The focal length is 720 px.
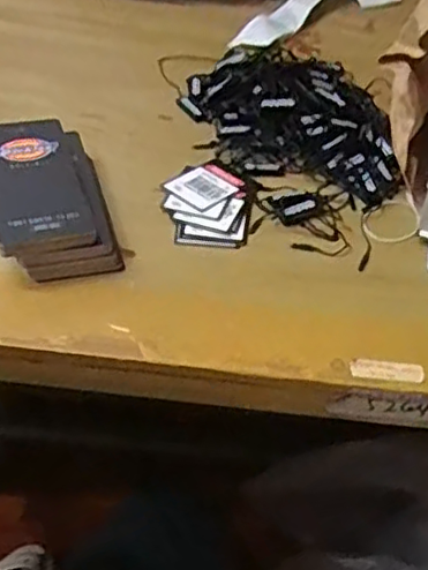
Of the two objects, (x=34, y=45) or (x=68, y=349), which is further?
(x=34, y=45)

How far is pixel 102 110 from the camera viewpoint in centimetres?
52.1

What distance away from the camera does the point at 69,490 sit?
1.28m

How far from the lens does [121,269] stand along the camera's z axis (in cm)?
40.1

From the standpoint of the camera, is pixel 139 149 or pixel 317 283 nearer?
pixel 317 283

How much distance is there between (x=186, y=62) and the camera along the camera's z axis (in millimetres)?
574

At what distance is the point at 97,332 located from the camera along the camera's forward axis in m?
0.36

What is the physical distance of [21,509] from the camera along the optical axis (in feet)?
4.14

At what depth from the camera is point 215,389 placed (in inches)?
14.51

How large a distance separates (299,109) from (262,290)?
0.15m

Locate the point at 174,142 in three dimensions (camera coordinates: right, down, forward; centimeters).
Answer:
(-2.5, -9.4, 49.7)

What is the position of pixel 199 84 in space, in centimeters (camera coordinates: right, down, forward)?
(-1.0, -14.5, 54.9)

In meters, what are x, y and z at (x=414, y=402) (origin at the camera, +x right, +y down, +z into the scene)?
(0.104, 0.060, 0.361)

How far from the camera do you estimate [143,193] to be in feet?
1.49

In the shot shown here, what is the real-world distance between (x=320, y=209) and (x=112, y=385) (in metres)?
0.17

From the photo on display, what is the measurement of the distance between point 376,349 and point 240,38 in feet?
1.08

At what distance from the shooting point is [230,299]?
389mm

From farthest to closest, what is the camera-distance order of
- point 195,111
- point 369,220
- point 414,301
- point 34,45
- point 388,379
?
point 34,45, point 195,111, point 369,220, point 414,301, point 388,379

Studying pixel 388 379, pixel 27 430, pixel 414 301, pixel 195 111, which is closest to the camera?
pixel 388 379

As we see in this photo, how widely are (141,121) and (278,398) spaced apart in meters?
0.24

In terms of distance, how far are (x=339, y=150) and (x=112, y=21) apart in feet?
0.78

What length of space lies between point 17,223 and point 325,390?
0.596 ft

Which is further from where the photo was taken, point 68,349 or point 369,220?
point 369,220
